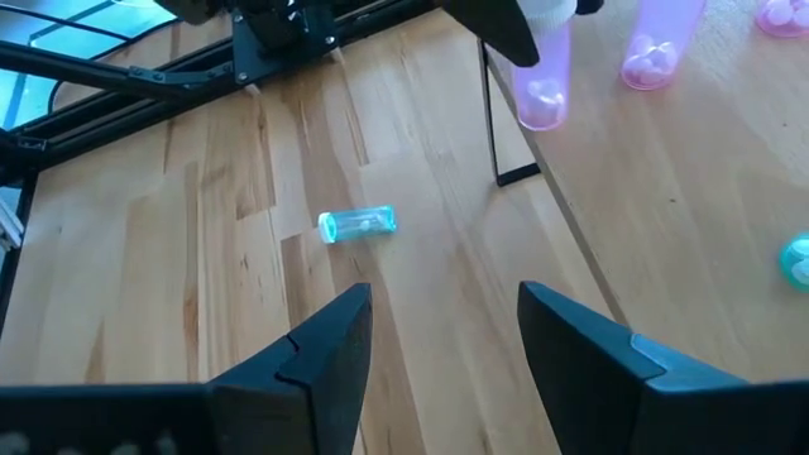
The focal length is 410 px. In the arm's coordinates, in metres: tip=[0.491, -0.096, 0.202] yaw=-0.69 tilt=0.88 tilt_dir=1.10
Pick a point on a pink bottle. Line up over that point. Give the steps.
Pink bottle: pixel (670, 19)
Going straight down, the gripper lands at: (502, 390)
Gap right in the picture ≈ 0.096 m
Gap up in the picture ≈ 0.129 m
Picture right, in the arm's axes = (cos(yaw), sin(yaw)) = (cos(-0.69), sin(-0.69)) = (0.771, -0.637)
Picture up, in the arm's axes = (-sin(yaw), cos(yaw)) = (0.637, 0.771)
Move = gap right × picture right + gap up × picture up = 0.096 × (0.771, -0.637) + 0.129 × (0.637, 0.771) = (0.156, 0.038) m
New position = tip + move = (0.491, -0.096) + (0.156, 0.038) = (0.647, -0.058) m
Distance to move = √(0.156² + 0.038²) = 0.161 m
Lined up already (within 0.02 m)? 0.161 ≥ 0.02, so no
